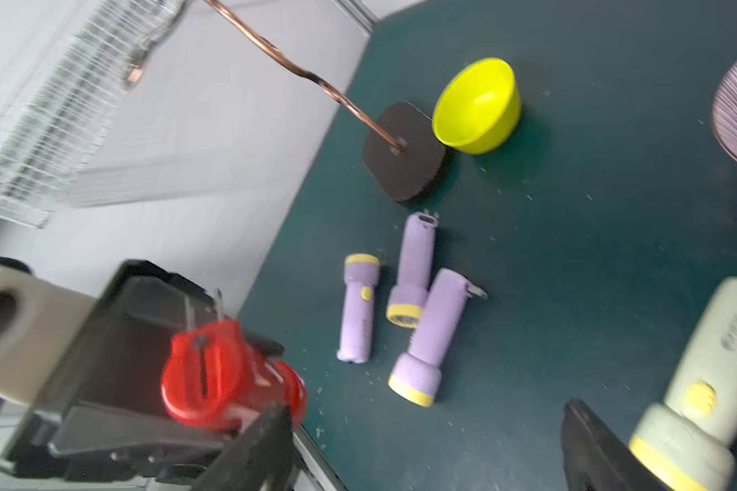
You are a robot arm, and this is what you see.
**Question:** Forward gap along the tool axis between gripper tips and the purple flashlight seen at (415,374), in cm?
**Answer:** Around 19 cm to go.

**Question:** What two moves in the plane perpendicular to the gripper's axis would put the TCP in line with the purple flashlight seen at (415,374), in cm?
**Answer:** You'd move 1 cm left and 20 cm down.

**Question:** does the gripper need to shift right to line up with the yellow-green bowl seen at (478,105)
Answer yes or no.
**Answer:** yes

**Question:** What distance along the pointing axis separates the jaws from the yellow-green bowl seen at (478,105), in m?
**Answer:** Roughly 0.43 m.

